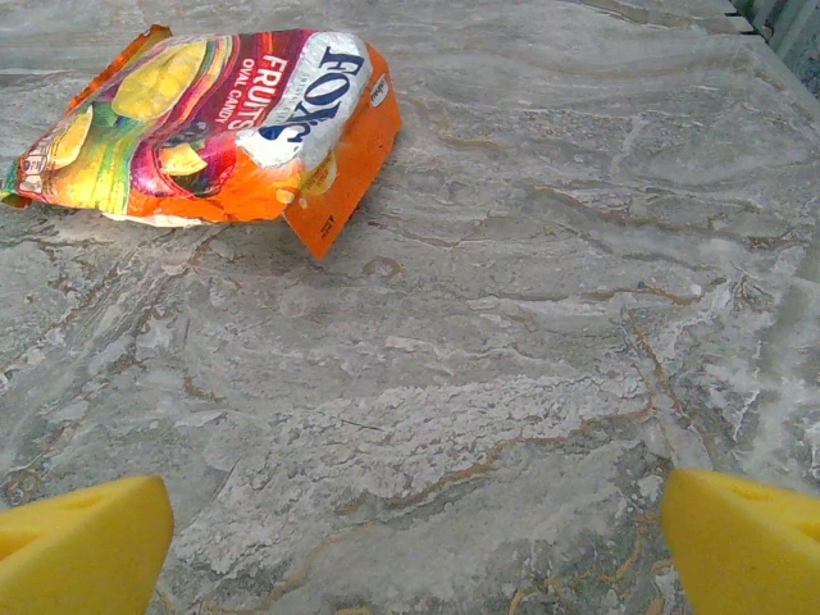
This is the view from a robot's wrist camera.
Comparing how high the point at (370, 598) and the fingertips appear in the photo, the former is lower.
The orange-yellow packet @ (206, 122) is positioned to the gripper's left.
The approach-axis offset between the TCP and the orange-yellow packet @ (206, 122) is 147mm.
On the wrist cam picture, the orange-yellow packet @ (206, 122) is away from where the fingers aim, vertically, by 54mm up.
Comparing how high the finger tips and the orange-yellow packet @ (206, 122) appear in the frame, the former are lower.
